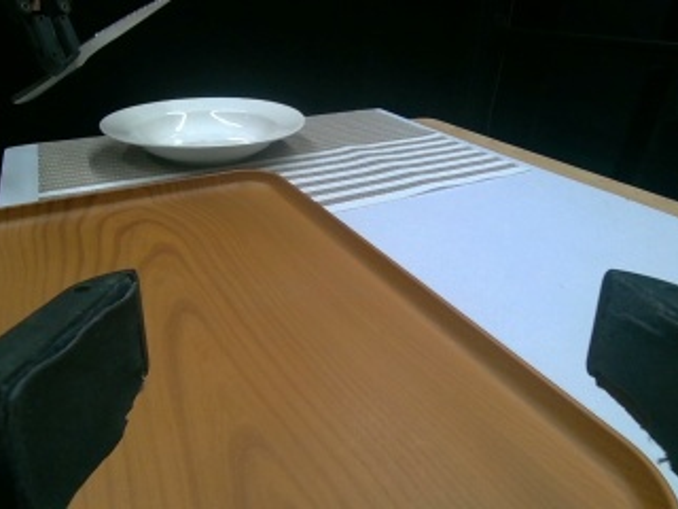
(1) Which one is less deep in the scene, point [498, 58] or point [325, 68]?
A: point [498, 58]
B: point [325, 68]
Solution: B
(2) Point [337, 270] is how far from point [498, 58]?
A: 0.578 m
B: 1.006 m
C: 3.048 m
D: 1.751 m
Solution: B
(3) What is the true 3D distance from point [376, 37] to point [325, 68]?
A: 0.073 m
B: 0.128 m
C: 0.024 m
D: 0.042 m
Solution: B
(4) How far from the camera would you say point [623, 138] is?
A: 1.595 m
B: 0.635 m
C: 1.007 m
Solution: C
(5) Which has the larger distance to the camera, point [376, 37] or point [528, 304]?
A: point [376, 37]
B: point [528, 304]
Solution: A
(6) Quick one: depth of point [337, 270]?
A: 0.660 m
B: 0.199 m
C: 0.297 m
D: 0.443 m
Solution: C
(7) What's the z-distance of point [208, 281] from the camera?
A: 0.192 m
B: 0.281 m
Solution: B
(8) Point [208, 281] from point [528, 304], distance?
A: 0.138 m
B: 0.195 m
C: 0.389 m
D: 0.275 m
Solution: B
